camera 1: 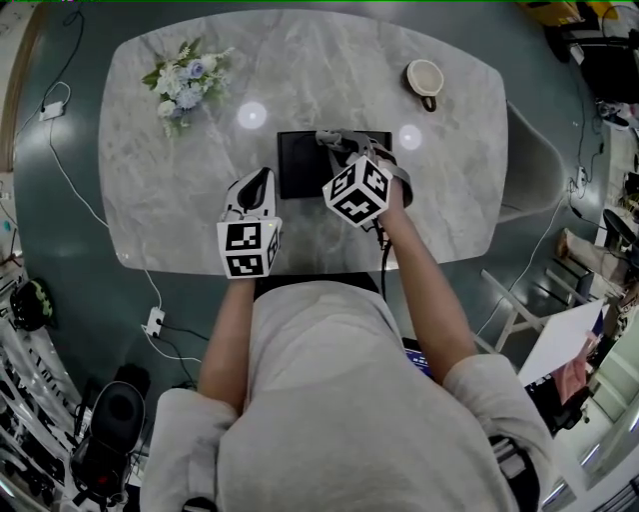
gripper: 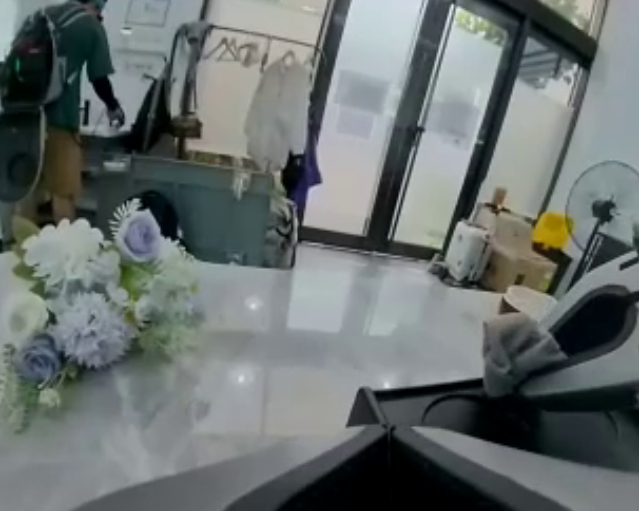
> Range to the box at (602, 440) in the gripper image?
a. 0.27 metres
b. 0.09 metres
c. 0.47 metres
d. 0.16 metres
d
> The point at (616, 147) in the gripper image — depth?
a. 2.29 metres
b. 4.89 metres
a
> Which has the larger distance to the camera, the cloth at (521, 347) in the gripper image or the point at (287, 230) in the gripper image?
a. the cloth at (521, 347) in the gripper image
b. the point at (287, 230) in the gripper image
b
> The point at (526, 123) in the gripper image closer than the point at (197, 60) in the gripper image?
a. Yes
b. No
b
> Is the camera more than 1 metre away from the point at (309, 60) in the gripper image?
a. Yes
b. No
a
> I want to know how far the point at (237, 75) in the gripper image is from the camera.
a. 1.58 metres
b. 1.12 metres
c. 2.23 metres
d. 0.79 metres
c
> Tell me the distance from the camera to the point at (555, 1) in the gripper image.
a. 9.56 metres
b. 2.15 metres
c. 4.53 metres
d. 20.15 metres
b
